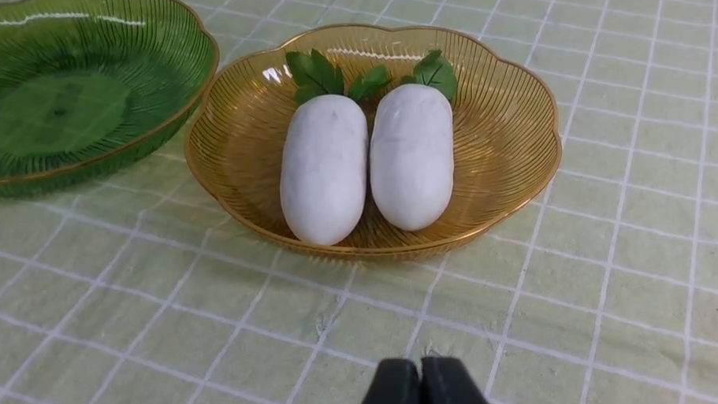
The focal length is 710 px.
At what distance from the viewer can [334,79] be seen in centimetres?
53.4

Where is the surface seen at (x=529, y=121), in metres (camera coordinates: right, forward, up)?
(0.121, 0.507, 0.057)

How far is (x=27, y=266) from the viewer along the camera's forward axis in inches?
17.80

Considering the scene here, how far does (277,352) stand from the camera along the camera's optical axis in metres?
0.397

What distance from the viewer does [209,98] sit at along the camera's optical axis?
0.514 meters

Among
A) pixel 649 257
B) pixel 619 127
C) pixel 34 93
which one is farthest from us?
pixel 34 93

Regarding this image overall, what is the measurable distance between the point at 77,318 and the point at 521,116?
322mm

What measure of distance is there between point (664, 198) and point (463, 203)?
0.138 m

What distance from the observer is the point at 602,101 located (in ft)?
1.843

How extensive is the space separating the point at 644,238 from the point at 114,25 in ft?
1.493

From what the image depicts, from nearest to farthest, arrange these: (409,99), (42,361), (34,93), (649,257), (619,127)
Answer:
(42,361), (649,257), (409,99), (619,127), (34,93)

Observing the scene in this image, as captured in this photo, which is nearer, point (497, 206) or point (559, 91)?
point (497, 206)

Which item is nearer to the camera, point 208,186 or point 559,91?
point 208,186

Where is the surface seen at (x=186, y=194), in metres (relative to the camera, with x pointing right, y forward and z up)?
(-0.117, 0.493, 0.005)

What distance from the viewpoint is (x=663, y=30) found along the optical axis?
63.6 cm

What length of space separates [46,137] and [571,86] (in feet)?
1.339

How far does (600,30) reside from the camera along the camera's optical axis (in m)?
0.640

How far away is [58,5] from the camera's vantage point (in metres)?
0.616

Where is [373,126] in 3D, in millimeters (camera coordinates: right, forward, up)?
(10, 507, 53)

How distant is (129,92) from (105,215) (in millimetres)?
144

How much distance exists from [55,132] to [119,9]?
0.131 meters

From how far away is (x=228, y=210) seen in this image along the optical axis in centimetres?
43.6

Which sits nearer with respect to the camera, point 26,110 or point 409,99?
point 409,99
